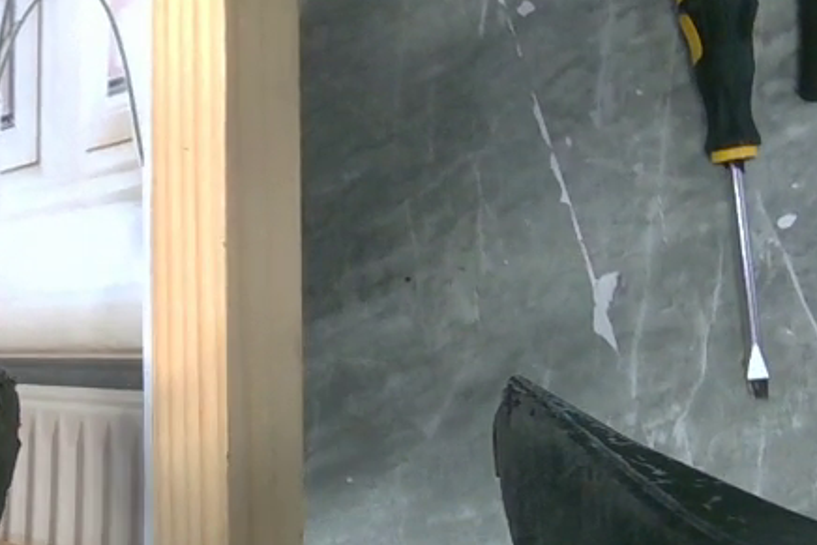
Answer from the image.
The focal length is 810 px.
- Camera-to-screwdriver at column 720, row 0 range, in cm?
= 31.8
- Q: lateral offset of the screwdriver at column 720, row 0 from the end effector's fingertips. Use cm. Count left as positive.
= -17.5
